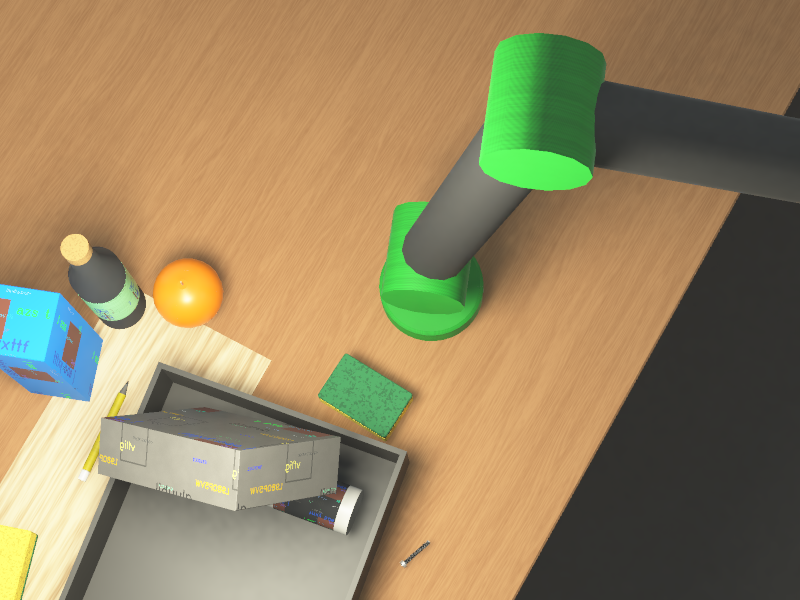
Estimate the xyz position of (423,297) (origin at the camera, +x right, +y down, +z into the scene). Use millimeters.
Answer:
(25, -3, 1736)

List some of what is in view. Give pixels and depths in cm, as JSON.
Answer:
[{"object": "box", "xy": [47, 344], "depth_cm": 168.7}, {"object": "bottle", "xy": [103, 283], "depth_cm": 175.6}]

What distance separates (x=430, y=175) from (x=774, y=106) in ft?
1.40

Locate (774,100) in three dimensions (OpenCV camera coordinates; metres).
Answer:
(0.454, -0.242, 1.945)

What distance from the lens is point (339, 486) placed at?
179.3 centimetres

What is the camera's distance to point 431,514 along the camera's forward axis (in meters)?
1.83

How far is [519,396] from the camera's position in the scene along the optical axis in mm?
1862

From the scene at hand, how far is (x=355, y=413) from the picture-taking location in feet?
6.02

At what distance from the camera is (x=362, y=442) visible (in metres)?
1.79

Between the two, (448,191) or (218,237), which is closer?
(448,191)

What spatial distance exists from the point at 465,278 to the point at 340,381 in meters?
0.21

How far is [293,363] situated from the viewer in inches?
74.19

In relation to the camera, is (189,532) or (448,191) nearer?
(448,191)

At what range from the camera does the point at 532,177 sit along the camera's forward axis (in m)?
1.32

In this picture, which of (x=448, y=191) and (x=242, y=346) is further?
(x=242, y=346)

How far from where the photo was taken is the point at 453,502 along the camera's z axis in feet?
6.01

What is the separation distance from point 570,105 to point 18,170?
3.003 ft

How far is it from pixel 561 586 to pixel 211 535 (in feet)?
3.30
